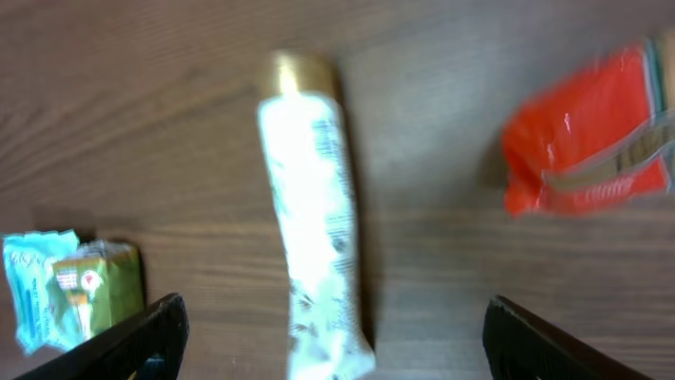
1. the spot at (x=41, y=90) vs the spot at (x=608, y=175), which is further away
the spot at (x=41, y=90)
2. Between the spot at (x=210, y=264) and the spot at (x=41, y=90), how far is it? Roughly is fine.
23 centimetres
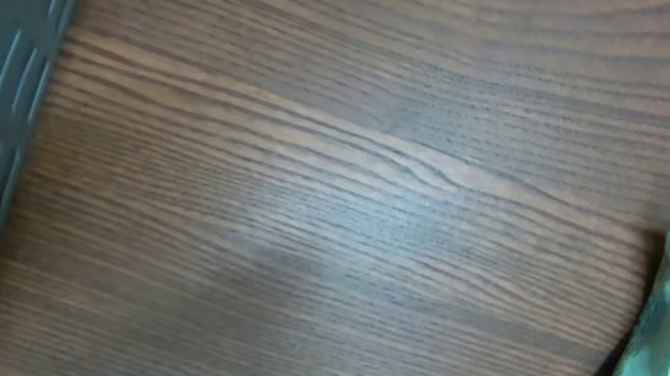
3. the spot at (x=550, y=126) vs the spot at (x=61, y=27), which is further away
the spot at (x=550, y=126)
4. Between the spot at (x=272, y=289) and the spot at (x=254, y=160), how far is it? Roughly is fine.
6 centimetres
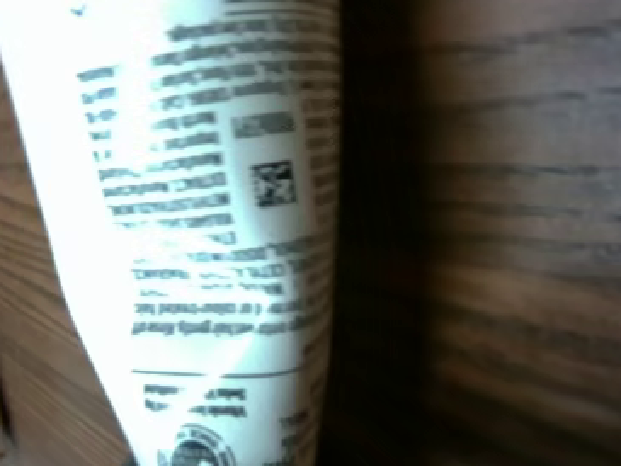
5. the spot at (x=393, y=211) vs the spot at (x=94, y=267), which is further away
the spot at (x=393, y=211)
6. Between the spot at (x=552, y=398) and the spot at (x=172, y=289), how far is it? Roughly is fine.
6 centimetres
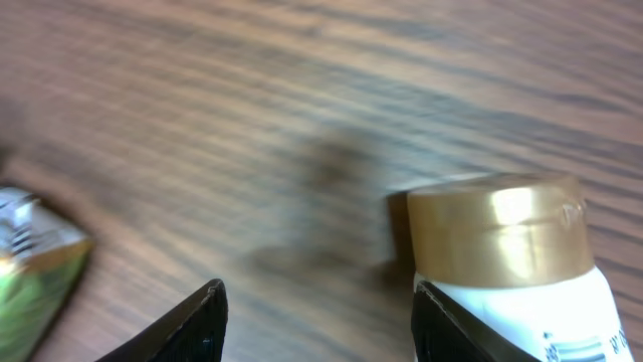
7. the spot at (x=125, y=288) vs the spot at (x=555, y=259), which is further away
the spot at (x=125, y=288)
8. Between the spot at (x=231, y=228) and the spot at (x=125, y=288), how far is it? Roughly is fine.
5 centimetres
